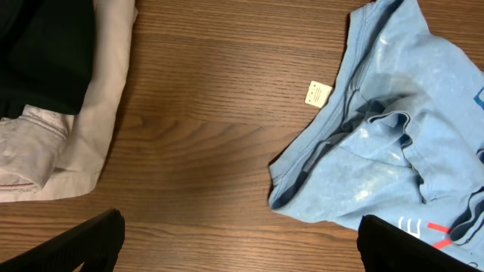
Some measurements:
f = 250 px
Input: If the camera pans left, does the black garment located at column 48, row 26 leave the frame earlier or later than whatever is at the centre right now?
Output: later
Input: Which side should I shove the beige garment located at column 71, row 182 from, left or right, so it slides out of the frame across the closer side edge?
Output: right
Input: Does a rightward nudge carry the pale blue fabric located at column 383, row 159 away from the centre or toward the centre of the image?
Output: away from the centre
